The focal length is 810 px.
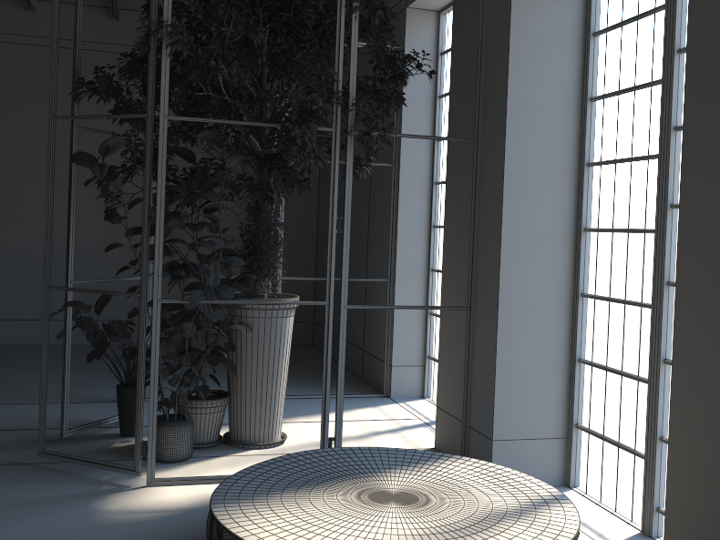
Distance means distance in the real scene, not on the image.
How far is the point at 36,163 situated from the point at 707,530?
9096 millimetres

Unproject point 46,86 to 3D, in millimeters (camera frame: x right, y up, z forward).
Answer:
(-3936, 2305, 10104)

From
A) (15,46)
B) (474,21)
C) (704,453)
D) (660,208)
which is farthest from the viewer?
(15,46)

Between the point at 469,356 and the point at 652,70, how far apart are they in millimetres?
2166

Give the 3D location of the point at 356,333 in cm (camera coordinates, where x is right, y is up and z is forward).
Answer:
(-3, -71, 907)

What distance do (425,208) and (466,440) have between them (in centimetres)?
289

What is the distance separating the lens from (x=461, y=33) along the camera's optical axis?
5.80 m

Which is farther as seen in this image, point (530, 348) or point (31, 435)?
point (31, 435)

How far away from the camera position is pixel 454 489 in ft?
13.1

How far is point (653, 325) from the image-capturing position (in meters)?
4.46

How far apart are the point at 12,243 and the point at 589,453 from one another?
25.6 ft

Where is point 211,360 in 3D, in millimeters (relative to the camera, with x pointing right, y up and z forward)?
(-1117, -679, 6132)

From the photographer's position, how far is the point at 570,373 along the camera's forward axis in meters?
5.29

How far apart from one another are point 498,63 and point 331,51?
1.17 m

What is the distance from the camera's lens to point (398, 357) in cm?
784

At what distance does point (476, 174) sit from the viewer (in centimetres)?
543

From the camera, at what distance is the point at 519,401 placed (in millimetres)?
5202

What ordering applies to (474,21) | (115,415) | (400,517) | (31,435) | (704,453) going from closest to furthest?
(704,453)
(400,517)
(474,21)
(31,435)
(115,415)

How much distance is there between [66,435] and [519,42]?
412 centimetres

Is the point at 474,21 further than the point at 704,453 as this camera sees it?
Yes

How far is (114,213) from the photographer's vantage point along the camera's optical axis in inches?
200

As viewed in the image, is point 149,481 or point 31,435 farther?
point 31,435

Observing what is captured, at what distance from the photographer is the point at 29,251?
33.4ft
